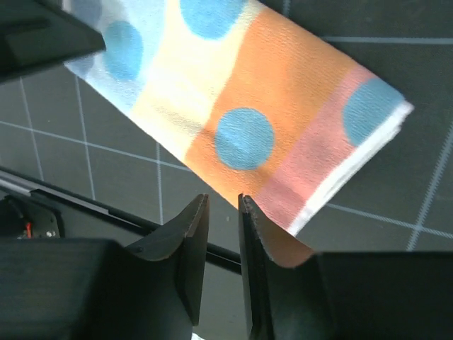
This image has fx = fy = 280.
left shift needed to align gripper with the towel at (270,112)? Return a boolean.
false
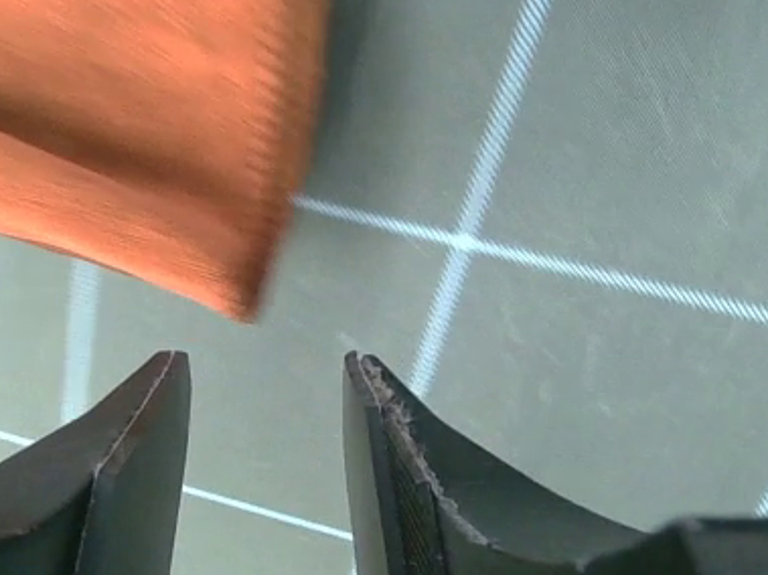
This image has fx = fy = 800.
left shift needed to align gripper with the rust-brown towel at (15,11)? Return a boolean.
true
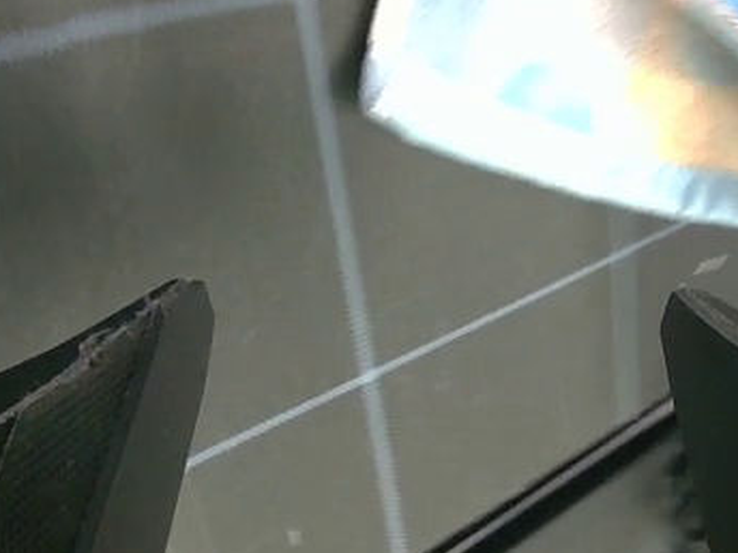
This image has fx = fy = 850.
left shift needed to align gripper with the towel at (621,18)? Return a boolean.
false
